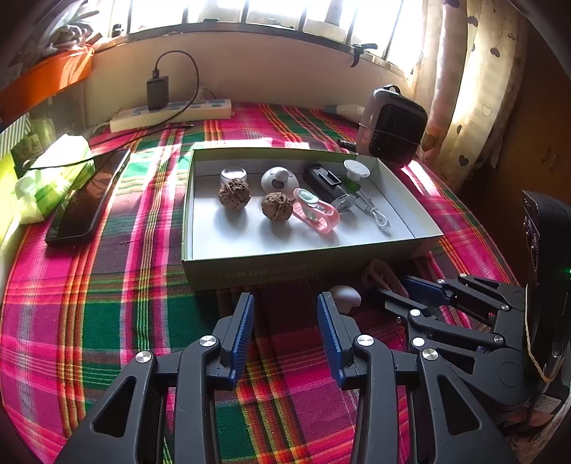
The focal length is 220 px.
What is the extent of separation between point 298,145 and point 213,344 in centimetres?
32.4

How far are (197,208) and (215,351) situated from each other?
0.15 m

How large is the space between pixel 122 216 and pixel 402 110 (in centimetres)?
40.2

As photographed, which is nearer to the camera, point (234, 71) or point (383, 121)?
point (383, 121)

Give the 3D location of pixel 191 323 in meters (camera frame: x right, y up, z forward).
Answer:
(-0.063, -0.054, 0.130)

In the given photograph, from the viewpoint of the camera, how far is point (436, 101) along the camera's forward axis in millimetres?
354

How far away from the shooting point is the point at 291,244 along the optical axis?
0.19 m

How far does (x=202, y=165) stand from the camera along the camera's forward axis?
0.22m

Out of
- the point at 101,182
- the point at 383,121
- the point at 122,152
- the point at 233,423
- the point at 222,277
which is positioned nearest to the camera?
the point at 233,423

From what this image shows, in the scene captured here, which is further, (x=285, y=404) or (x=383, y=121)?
(x=383, y=121)

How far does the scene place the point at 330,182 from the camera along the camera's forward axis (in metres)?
0.22

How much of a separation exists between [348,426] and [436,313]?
0.447ft

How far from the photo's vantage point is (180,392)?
50 mm

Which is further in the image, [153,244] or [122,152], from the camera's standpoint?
[122,152]

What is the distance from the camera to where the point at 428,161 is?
45.6 centimetres

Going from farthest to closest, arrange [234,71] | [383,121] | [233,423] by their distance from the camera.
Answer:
[234,71] → [383,121] → [233,423]

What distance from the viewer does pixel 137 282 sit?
138mm

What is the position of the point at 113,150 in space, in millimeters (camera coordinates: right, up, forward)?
(-244, 130, 220)

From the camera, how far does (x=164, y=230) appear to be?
6.78 inches

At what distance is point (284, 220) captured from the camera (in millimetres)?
193

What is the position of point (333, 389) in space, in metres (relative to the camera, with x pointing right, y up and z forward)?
(0.031, -0.095, 0.117)

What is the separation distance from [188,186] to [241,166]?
85 millimetres

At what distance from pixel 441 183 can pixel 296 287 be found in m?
0.45
